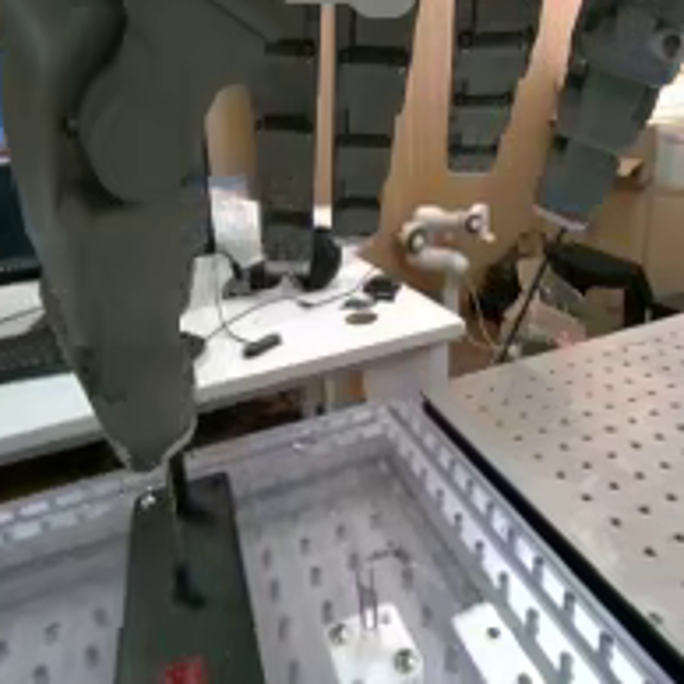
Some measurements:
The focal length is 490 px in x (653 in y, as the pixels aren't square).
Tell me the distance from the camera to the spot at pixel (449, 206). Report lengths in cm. 308
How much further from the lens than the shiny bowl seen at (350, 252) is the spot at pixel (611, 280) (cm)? shiny bowl not visible
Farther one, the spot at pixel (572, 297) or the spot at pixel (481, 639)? spot at pixel (572, 297)
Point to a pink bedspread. no pink bedspread visible
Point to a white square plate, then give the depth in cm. (375, 661), 23 cm
